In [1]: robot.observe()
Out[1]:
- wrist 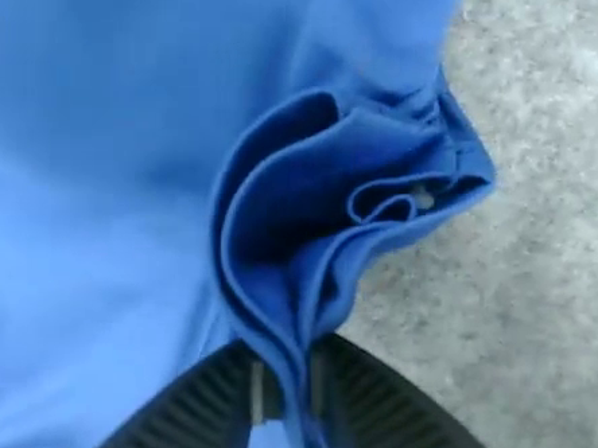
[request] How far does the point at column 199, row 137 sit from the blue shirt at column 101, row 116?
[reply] 0.023 meters
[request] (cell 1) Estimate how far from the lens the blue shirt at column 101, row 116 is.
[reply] 0.146 meters
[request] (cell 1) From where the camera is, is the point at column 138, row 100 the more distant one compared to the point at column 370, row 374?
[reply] yes
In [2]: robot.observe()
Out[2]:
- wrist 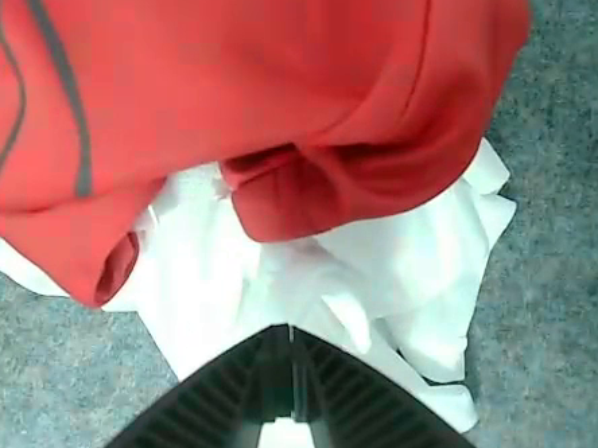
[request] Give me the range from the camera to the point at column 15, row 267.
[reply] 0.214 meters
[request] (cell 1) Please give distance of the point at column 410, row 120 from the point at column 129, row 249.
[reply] 0.075 meters
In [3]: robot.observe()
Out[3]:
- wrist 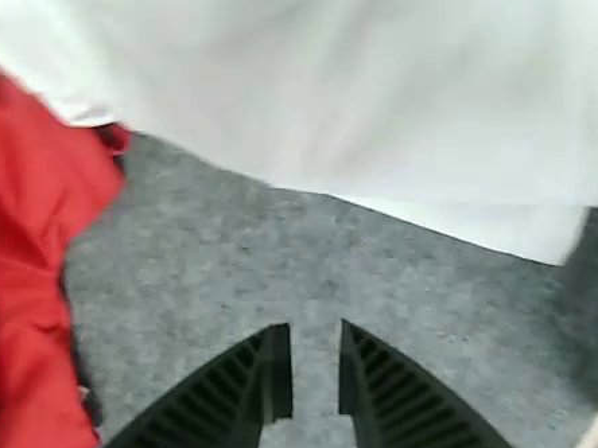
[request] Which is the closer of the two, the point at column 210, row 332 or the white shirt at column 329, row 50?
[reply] the white shirt at column 329, row 50
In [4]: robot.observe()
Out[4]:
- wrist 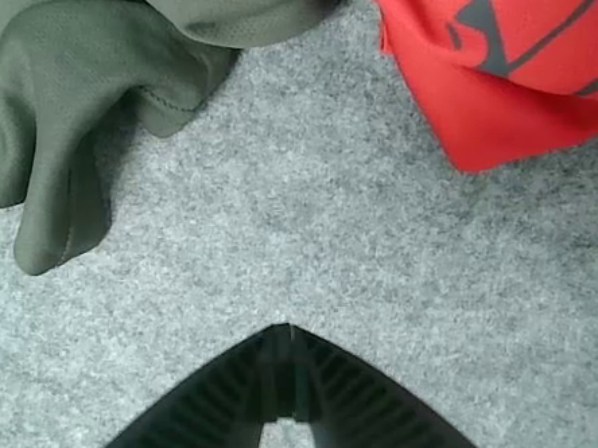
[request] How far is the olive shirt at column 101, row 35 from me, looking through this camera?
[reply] 0.180 meters
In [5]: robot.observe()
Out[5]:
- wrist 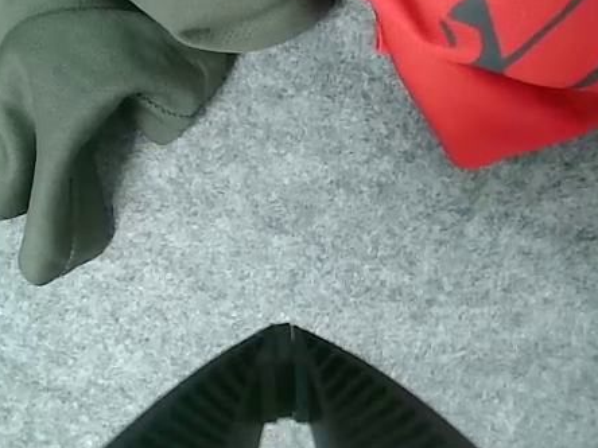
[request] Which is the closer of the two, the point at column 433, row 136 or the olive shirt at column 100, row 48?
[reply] the olive shirt at column 100, row 48
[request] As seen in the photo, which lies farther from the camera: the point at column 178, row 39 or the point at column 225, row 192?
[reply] the point at column 225, row 192
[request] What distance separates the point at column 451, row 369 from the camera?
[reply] 0.228 meters
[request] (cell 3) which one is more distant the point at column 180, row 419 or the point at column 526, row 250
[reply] the point at column 526, row 250
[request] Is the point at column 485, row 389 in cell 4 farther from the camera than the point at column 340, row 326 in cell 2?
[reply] yes
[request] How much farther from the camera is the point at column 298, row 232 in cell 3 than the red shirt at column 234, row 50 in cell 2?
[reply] 0.098 meters
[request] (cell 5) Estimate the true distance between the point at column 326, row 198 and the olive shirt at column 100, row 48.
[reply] 0.089 meters
